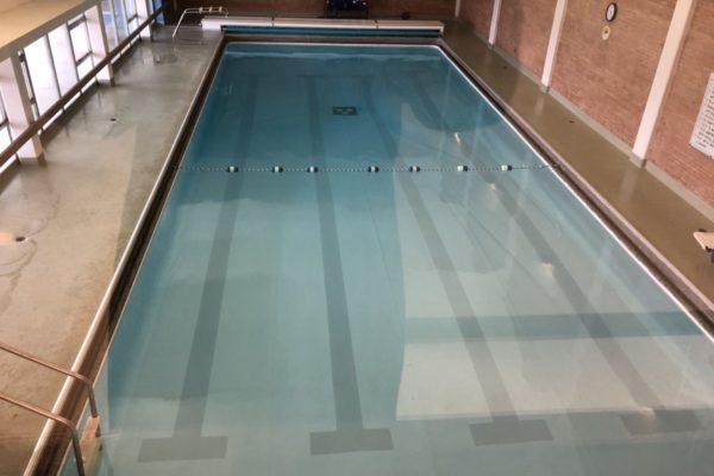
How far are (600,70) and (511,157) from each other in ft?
5.18

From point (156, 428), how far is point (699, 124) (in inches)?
210

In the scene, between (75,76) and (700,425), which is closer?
(700,425)

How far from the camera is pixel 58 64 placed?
9.12m

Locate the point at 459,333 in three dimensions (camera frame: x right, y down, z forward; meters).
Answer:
(0.78, 0.73, 4.42)

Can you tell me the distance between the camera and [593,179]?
245 inches

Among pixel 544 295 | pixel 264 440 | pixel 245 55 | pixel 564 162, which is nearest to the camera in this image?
pixel 264 440

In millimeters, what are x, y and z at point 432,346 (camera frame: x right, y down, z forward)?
(555, 800, 4277)

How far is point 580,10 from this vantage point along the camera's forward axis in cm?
787

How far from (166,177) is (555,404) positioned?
4359 mm

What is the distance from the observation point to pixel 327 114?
8484 millimetres

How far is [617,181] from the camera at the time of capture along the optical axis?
20.2 feet

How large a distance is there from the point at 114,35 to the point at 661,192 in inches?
341

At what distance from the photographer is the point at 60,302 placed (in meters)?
4.07

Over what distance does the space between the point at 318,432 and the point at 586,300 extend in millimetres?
2558

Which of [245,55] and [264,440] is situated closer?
[264,440]

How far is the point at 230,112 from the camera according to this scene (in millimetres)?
8391

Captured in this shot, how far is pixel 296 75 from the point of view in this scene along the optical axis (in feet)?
33.2

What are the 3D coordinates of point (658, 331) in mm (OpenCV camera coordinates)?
(2294, 710, 4430)

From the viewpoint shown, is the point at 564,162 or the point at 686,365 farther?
the point at 564,162

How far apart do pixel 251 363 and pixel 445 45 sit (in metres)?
9.50

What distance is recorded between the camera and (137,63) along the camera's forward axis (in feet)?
31.0

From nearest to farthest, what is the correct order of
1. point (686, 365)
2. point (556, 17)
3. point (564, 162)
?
point (686, 365)
point (564, 162)
point (556, 17)
